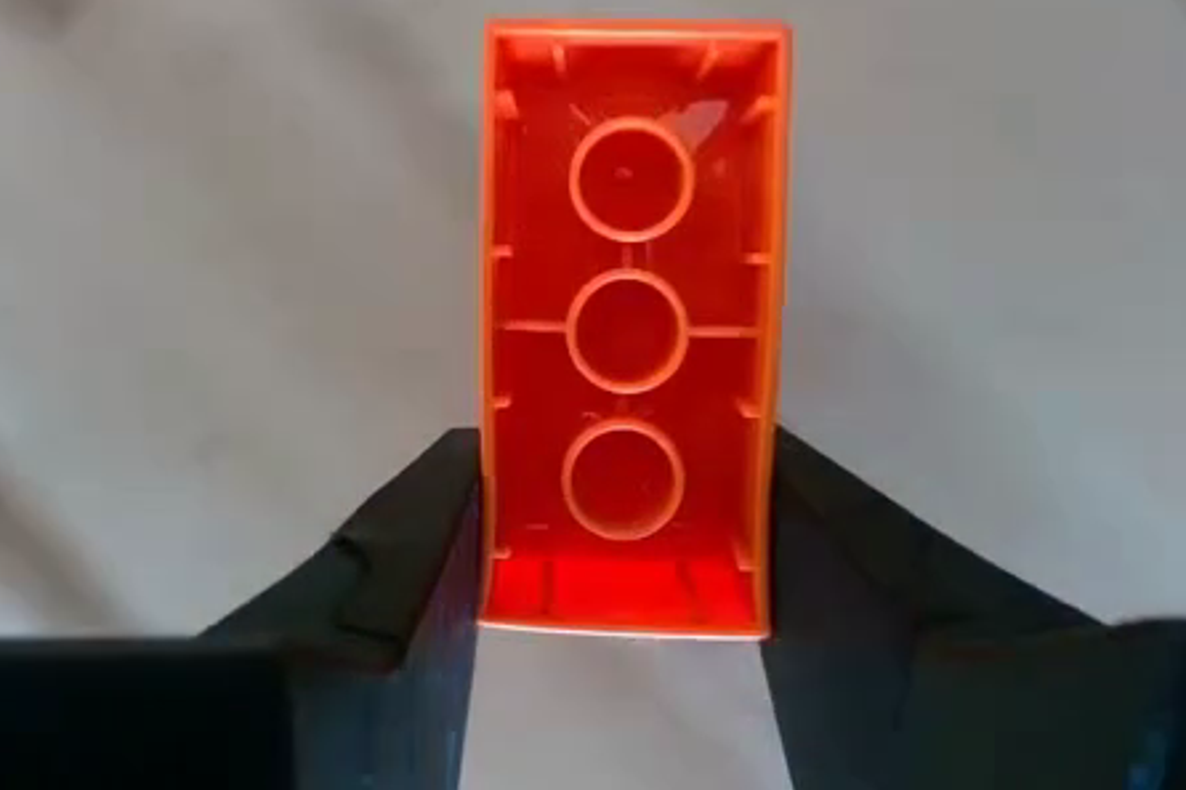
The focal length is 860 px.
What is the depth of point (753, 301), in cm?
9.0
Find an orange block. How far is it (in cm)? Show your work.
Position in the image: (631, 331)
Edge pixels: (631, 631), (636, 24)
Size in pixels = sqrt((636 - 631)**2 + (631 - 24)**2) = 607 px
True size ~ 6.1 cm
Distance from the camera = focal length * true size / size in pixels = 860 * 6.1 / 607 = 8.6 cm
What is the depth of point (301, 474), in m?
0.139
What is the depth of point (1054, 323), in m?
0.124
